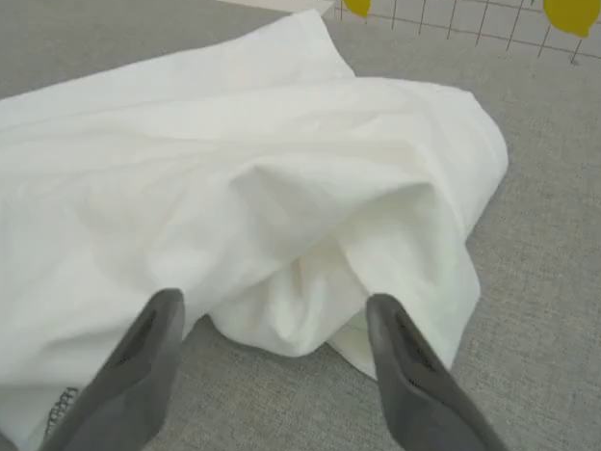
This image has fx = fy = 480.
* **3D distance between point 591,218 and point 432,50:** 0.174 m
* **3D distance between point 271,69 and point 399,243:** 0.171 m
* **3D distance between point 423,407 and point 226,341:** 0.120 m
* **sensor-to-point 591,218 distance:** 0.230 m
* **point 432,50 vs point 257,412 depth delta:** 0.180 m
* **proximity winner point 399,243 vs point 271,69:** point 399,243
